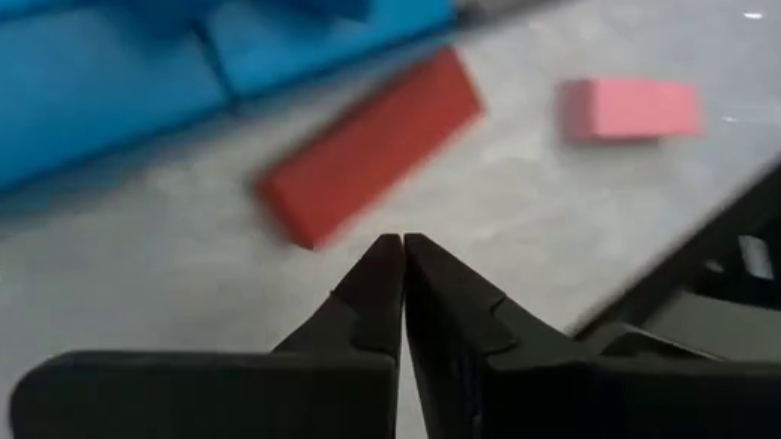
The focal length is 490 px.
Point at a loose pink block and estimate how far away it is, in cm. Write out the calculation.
Location: (630, 108)
Edges: (629, 78), (629, 141)
Apparent span = 141 - 78 = 63 px
Real span ≈ 2.6 cm
Distance from the camera = focal length × real span / apparent span = 490 × 2.6 / 63 = 20.2 cm
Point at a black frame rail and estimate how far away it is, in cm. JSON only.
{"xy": [742, 273], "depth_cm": 49.3}
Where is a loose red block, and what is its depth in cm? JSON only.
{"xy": [369, 149], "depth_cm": 14.2}
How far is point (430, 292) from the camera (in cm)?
7.7
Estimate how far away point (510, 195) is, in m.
0.19
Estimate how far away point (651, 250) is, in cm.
23.6
